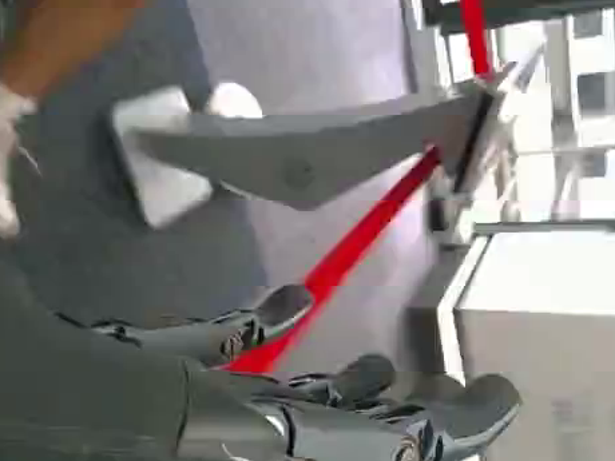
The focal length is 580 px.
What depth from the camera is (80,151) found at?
1409mm

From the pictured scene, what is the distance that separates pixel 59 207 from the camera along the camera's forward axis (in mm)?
1370

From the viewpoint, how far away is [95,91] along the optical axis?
144.2 cm

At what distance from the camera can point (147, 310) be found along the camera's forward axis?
1.617 meters

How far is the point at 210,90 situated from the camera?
179.3 cm

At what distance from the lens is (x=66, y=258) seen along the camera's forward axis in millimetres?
1390
